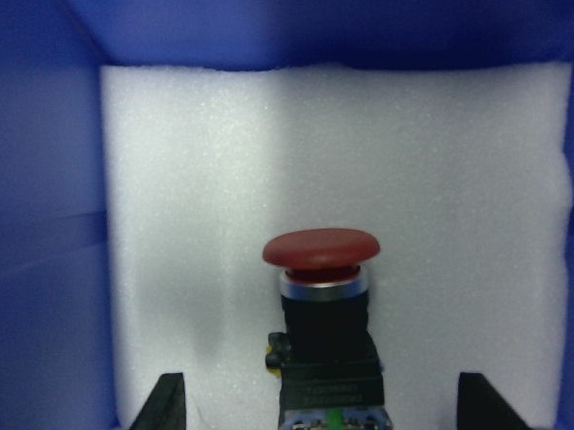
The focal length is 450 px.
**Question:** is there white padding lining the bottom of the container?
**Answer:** yes, a white foam-like sheet covers the bottom.

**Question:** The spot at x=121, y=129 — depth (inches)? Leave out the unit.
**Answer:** 6.6

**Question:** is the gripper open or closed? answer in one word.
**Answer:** open

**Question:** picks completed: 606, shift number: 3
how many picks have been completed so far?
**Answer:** 606 picks have been completed so far.

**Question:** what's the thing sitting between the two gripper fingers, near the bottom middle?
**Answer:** a red mushroom-head push button

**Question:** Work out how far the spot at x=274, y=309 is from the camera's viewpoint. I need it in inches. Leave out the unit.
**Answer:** 6.7

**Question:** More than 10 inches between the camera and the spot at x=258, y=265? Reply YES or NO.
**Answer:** NO

